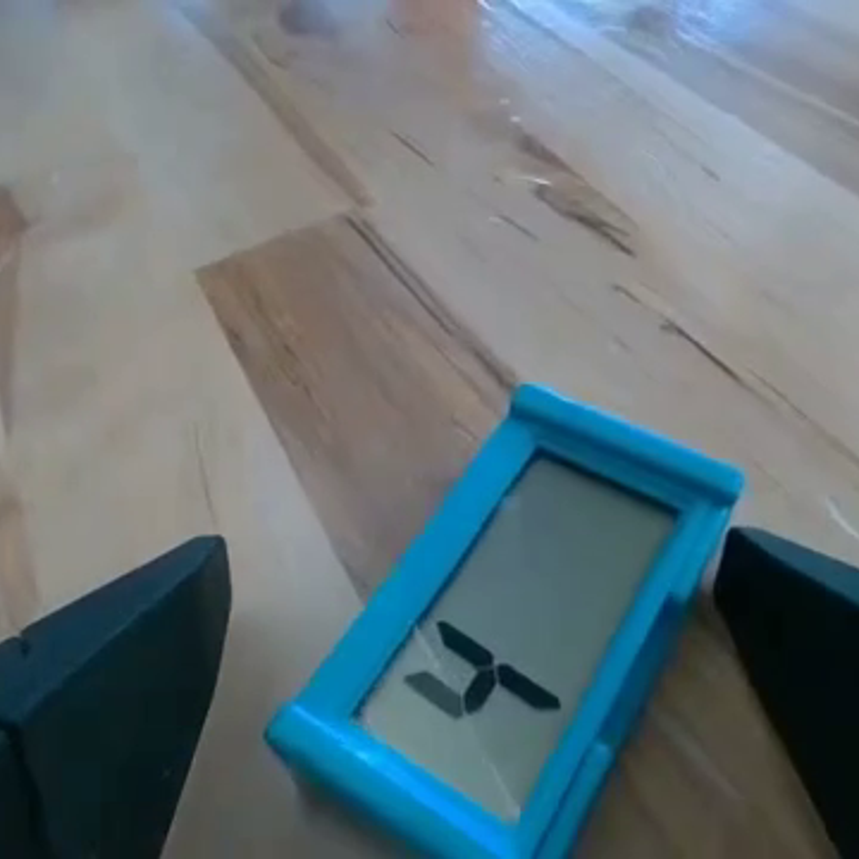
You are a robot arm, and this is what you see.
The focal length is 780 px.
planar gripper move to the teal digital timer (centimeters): left 1.1, down 0.7
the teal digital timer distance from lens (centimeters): 8.6
